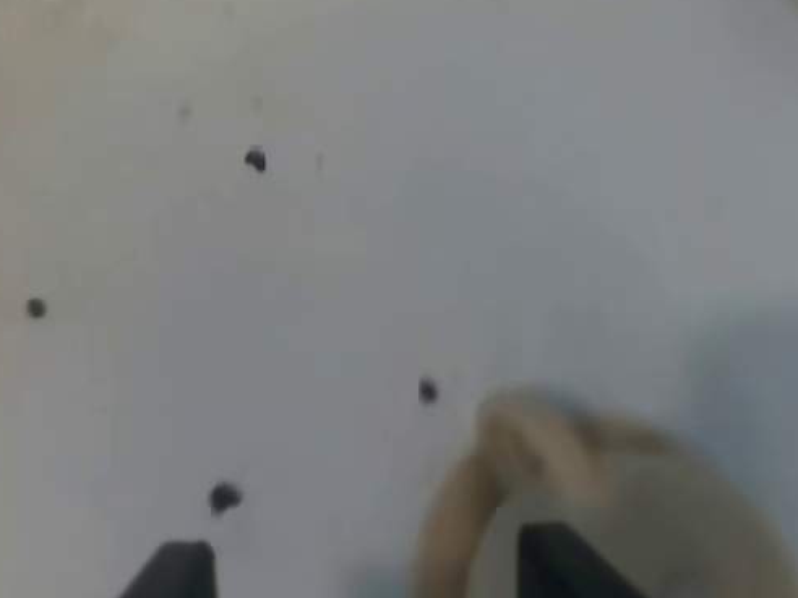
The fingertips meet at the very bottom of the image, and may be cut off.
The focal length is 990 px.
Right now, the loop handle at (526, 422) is 0.193 metres from the gripper tips.
